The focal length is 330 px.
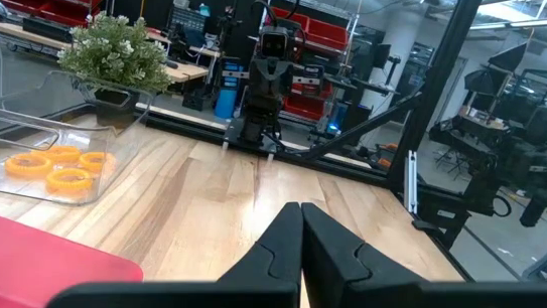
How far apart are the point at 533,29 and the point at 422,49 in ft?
5.436

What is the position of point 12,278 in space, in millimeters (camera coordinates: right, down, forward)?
(-207, 99, 252)

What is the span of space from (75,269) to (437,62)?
2.415 ft

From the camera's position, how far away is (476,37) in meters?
4.865

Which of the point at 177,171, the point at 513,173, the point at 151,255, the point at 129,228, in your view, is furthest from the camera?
the point at 513,173

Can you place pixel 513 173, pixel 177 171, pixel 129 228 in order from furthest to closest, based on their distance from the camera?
pixel 513 173 → pixel 177 171 → pixel 129 228

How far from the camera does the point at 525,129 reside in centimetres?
75.8

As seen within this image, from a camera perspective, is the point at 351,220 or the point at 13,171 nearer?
the point at 13,171

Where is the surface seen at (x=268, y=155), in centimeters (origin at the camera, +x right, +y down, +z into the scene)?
(-1.2, 0.4, 76.2)

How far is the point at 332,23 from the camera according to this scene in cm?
466.9

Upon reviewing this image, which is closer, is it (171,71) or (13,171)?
(13,171)

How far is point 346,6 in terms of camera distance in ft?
15.647

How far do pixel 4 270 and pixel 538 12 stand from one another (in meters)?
6.258

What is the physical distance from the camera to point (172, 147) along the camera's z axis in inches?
26.09

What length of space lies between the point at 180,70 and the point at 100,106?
1.524 meters

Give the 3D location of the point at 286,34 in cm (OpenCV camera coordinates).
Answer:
(2.3, -20.7, 57.3)

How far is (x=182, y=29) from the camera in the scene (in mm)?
4633

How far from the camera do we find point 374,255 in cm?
6.9

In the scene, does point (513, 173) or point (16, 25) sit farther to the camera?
point (16, 25)

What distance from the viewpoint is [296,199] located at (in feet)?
1.943

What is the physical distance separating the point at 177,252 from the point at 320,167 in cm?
47.6

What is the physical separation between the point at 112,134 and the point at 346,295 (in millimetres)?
392

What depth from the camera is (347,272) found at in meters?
0.062
